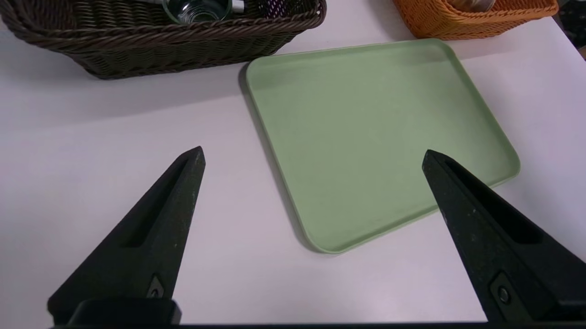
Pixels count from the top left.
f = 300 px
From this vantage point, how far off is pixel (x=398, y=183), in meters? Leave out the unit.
0.390
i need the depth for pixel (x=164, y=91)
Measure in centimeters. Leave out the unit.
35.5
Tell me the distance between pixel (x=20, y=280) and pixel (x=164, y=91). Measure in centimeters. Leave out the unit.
22.9
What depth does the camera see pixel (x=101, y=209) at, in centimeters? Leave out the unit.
28.9
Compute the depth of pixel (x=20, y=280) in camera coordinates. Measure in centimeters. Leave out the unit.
25.2
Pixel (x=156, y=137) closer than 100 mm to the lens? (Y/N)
N
